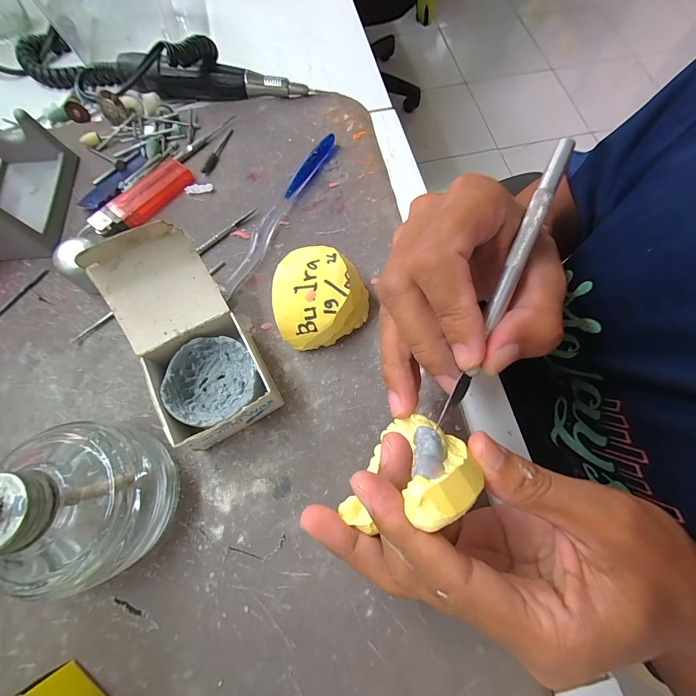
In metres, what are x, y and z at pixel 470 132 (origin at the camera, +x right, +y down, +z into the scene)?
(0.485, -0.855, 1.304)

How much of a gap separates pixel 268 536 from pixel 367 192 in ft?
0.795

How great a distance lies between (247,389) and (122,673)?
14.6cm

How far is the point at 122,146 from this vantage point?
265mm

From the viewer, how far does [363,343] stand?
8.39 inches

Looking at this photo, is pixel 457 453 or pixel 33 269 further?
pixel 33 269

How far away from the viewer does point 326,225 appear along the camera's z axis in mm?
244

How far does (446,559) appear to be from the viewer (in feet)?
0.334

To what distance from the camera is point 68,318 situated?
8.68 inches

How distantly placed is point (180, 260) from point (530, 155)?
1.555 metres

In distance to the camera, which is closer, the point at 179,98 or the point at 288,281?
the point at 288,281

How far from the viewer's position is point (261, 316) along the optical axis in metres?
0.220

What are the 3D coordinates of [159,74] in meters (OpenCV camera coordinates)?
(-0.155, -0.224, 0.269)

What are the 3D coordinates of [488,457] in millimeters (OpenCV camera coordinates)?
(55, 42, 127)

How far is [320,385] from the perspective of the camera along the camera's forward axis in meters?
0.204

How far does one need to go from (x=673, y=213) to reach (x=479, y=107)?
5.109ft

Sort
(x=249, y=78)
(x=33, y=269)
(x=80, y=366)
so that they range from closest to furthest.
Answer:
(x=80, y=366) → (x=33, y=269) → (x=249, y=78)

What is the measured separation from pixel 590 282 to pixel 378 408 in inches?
6.93

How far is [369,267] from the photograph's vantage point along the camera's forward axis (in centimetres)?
23.3

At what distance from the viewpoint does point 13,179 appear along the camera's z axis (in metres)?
0.255

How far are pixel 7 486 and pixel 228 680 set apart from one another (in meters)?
0.132

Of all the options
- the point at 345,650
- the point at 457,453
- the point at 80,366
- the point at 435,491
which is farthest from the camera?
the point at 80,366

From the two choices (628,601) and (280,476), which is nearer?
(628,601)
